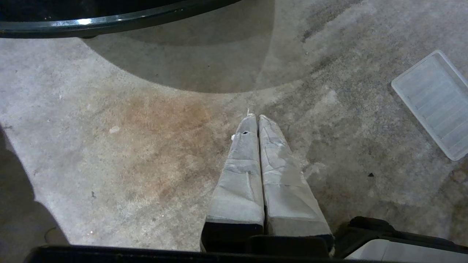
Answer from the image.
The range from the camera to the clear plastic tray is 0.656m.
